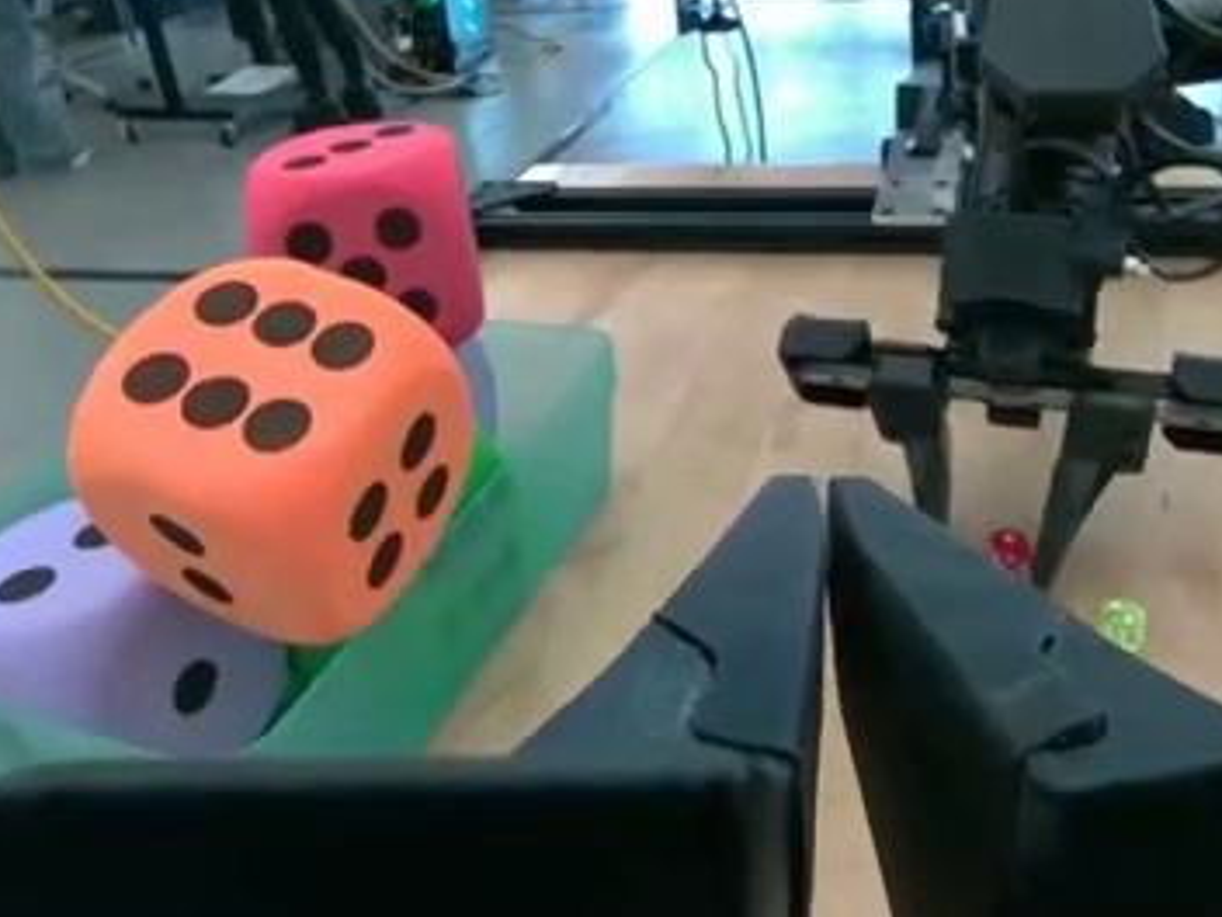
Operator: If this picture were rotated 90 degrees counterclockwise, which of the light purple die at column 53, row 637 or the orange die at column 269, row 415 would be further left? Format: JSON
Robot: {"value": "the orange die"}
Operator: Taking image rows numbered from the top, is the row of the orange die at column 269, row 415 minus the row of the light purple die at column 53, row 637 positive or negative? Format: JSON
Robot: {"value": "negative"}
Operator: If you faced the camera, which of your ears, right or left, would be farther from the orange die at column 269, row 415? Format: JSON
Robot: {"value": "left"}
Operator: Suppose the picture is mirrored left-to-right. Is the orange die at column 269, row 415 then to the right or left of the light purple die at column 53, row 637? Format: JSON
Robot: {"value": "left"}
